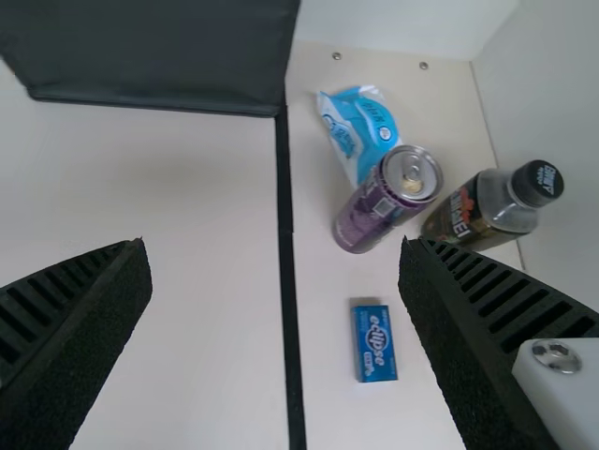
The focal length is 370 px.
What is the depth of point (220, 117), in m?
0.46
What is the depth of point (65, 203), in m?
0.39
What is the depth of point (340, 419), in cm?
36.9
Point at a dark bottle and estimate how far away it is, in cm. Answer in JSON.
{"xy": [482, 211], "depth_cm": 34.8}
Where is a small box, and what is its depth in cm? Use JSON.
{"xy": [374, 344], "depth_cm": 38.2}
